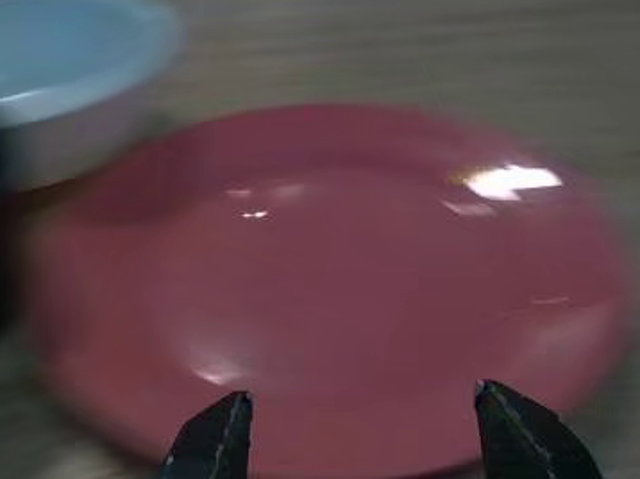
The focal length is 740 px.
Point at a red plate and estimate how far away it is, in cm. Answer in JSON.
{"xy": [349, 263], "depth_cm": 27.8}
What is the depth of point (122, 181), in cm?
30.3
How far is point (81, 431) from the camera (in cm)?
22.1
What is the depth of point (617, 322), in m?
0.24
